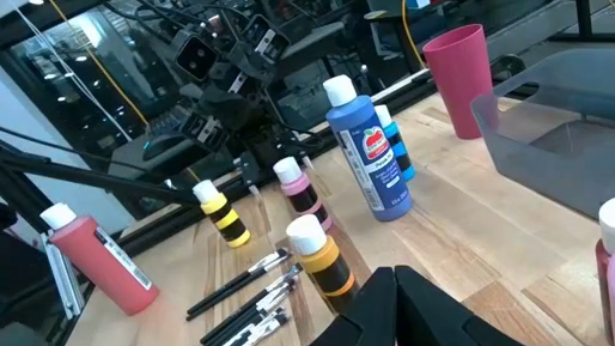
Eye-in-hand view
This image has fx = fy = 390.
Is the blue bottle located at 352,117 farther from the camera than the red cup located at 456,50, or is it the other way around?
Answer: The red cup.
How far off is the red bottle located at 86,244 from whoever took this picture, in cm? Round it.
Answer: 46cm.
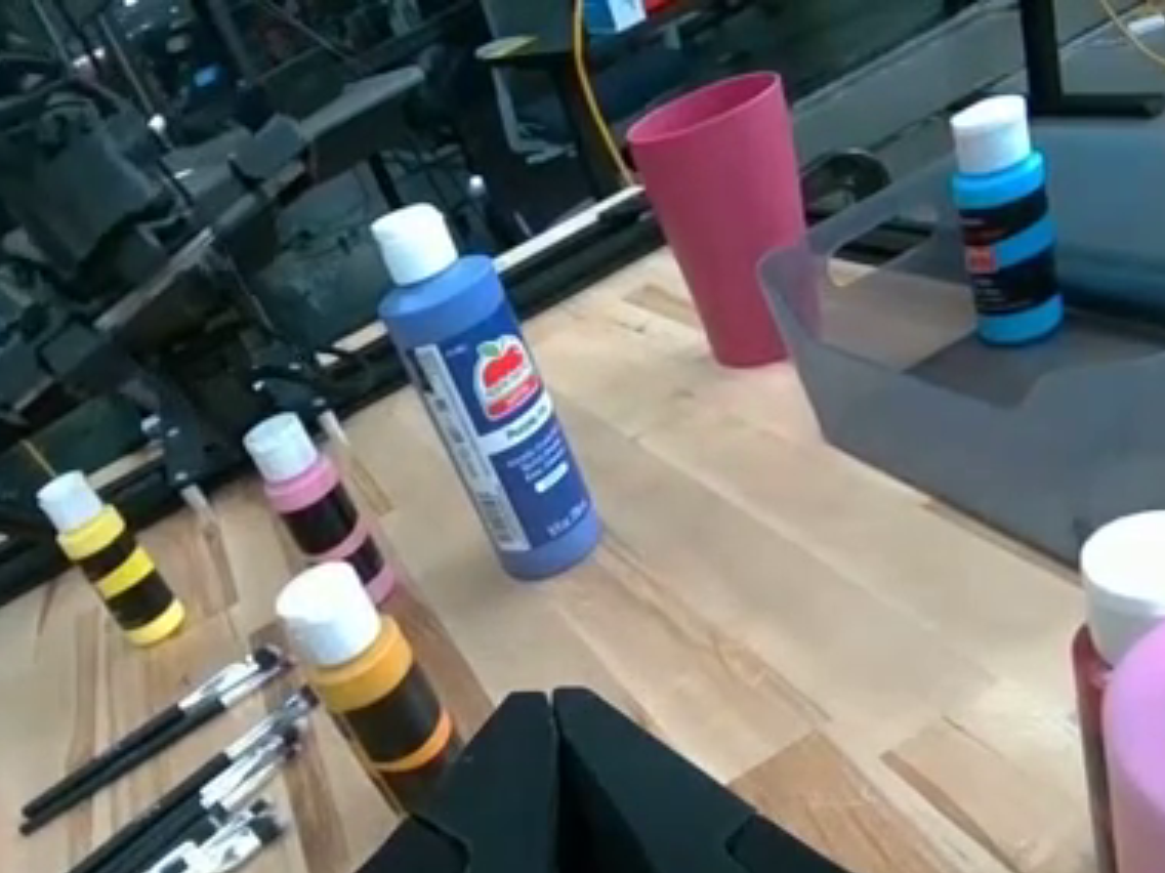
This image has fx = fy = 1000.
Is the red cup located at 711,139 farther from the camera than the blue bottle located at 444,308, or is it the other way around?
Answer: The red cup.
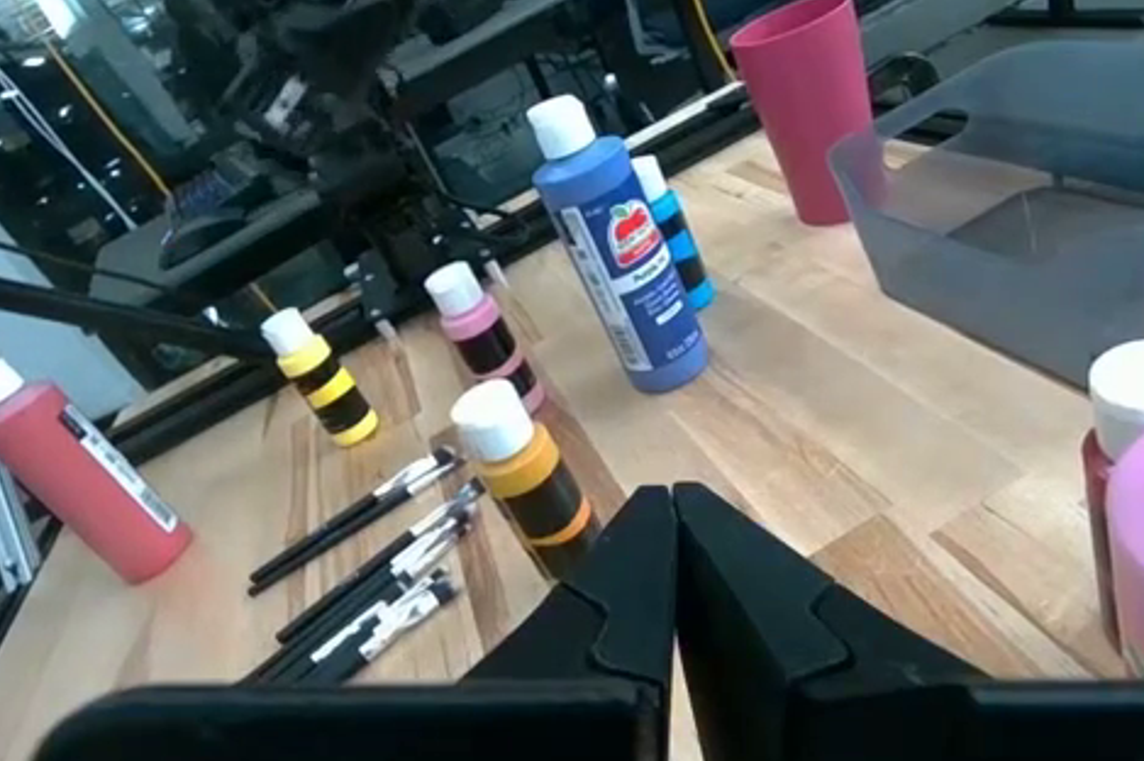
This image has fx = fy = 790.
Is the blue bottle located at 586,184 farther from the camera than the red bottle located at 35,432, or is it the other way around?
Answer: The red bottle.
